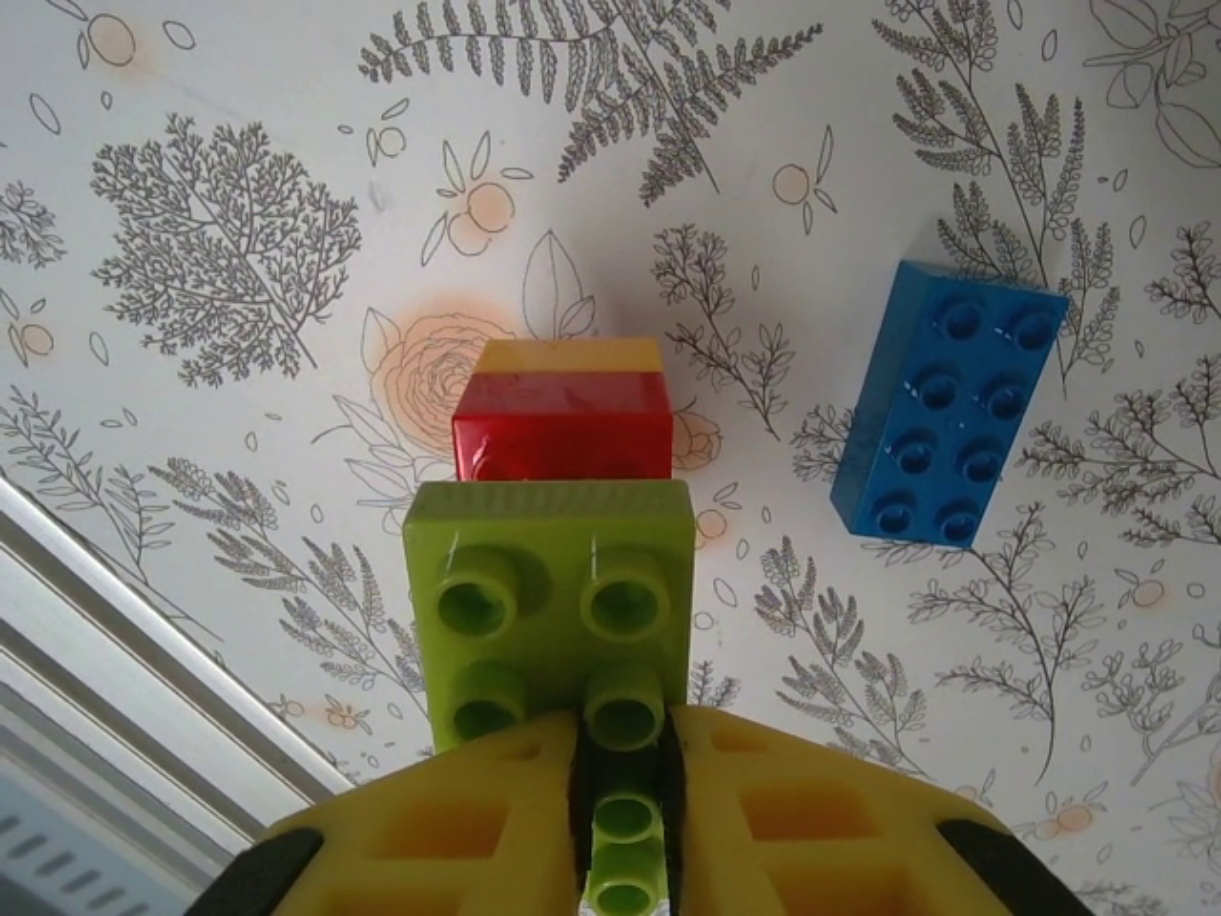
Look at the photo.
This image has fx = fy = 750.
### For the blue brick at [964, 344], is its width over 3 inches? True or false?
false

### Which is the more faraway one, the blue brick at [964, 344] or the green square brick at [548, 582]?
blue brick

